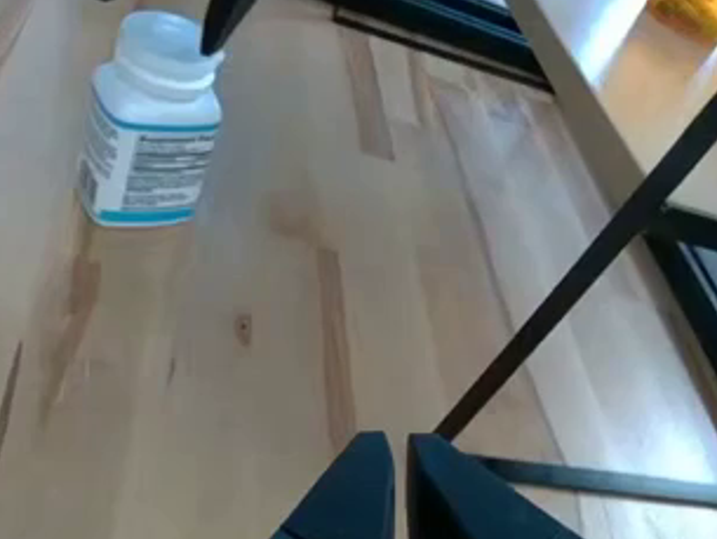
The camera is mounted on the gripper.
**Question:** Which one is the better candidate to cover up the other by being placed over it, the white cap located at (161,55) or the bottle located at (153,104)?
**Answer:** The bottle.

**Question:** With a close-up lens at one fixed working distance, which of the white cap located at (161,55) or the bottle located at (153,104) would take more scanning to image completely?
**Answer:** The bottle.

